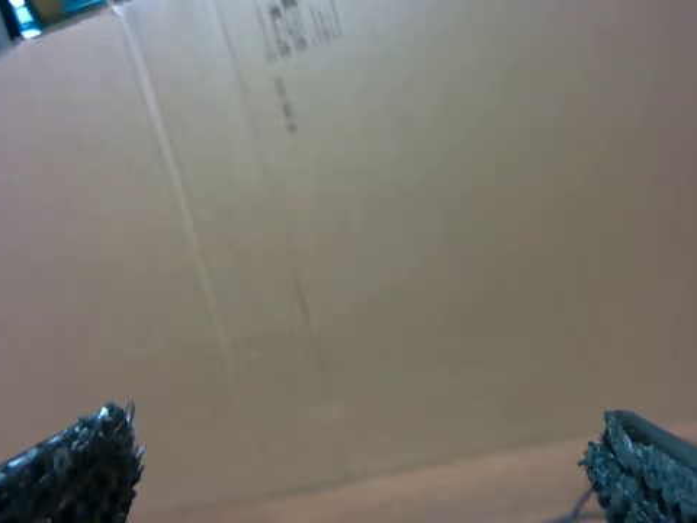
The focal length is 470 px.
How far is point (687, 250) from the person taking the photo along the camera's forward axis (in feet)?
1.966

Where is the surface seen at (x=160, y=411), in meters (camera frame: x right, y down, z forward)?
(-0.294, 0.236, 0.754)

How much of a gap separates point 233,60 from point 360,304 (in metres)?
0.388

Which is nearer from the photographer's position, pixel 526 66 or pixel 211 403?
pixel 526 66

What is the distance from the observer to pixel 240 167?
2.247 feet

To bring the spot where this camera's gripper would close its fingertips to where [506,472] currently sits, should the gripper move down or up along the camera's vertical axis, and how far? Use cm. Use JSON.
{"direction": "down", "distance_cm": 24.8}

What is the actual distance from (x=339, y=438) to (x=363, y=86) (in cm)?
51.0

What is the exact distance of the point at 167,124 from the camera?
2.279 feet

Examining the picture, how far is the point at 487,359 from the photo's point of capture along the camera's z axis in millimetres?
660

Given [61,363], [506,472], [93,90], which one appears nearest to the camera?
[506,472]

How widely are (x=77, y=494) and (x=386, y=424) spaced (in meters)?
0.659

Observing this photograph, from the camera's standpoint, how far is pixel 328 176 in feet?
2.183

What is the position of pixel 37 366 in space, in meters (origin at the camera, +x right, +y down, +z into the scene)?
(-0.499, 0.169, 0.780)

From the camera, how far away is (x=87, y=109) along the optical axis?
0.712 metres

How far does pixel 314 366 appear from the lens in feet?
2.311

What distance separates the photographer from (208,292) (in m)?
0.717

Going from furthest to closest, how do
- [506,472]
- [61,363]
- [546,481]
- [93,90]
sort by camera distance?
1. [61,363]
2. [93,90]
3. [506,472]
4. [546,481]

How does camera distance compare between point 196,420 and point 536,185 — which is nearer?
point 536,185

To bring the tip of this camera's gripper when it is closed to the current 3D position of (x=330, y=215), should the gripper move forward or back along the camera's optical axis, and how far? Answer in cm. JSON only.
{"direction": "forward", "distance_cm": 57.8}

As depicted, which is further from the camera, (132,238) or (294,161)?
(132,238)

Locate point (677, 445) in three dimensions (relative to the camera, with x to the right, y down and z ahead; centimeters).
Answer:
(5.3, 3.0, 7.3)

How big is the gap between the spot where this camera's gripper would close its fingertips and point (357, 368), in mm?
611

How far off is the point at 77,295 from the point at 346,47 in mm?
553

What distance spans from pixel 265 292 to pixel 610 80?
55.3 cm

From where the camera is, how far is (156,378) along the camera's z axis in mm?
749

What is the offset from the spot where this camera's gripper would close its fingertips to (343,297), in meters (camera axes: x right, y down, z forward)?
(-0.012, 0.017, 0.590)
